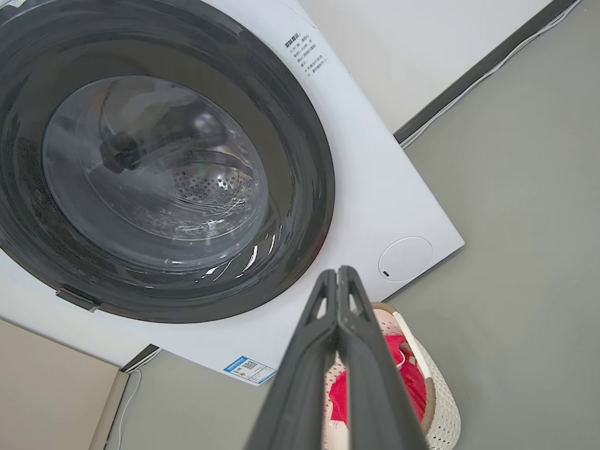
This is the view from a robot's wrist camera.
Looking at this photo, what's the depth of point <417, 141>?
About 1.026 m.

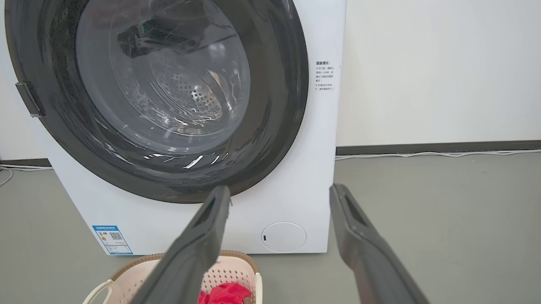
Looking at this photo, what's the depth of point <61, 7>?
About 0.400 m.

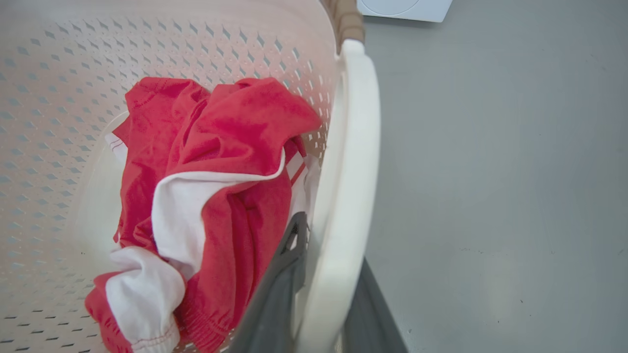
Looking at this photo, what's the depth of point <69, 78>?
About 0.174 m.

